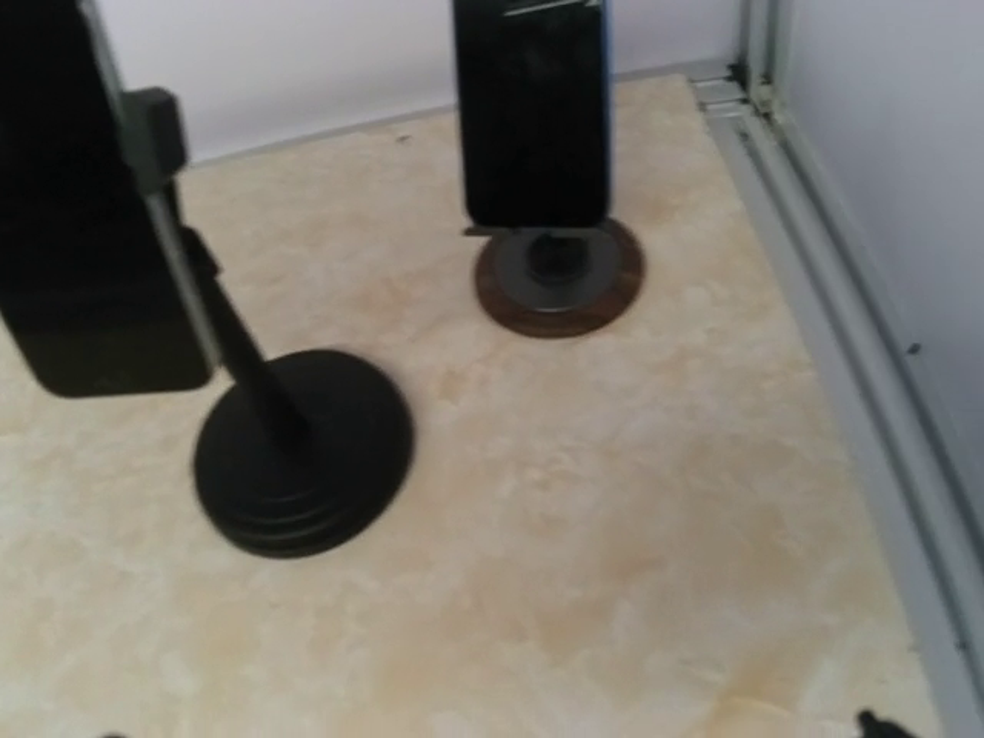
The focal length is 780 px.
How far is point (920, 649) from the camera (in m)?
0.282
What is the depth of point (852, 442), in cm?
34.8
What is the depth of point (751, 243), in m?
0.421
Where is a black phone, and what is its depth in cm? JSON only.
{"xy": [534, 85], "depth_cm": 33.5}
